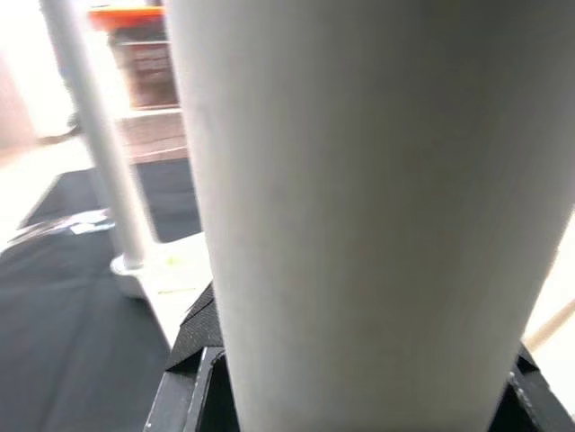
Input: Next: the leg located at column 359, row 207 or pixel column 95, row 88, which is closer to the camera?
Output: leg located at column 359, row 207
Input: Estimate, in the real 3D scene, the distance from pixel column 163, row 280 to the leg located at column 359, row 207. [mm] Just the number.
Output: 363
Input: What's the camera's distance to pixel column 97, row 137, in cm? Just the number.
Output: 31.9
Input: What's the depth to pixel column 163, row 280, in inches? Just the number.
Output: 14.6
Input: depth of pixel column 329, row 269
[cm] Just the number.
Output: 4.6
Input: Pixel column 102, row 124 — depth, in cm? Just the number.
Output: 31.4
